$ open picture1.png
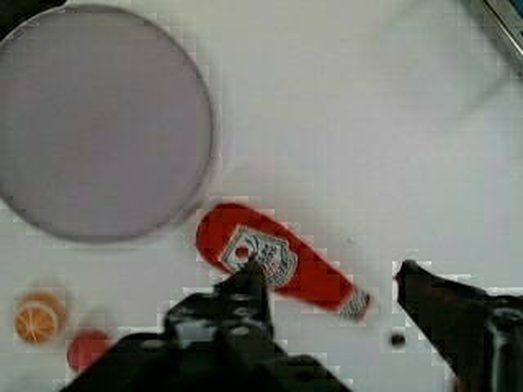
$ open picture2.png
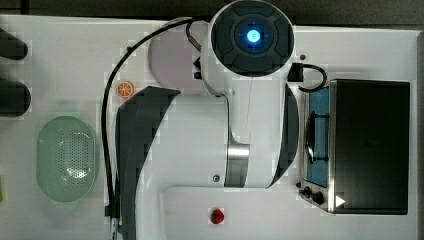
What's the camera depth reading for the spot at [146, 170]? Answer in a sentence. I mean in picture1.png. The depth of the spot at [146, 170] is 49.9 cm.
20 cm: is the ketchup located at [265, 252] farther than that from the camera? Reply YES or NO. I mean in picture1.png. YES
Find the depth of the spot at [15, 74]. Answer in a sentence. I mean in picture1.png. Relative to the camera, the spot at [15, 74] sits at a depth of 47.3 cm.
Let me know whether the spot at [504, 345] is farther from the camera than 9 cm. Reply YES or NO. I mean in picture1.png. YES
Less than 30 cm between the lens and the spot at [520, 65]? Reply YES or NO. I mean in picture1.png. NO
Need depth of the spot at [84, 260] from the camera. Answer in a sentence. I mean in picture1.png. The estimated depth of the spot at [84, 260] from the camera is 52.6 cm.
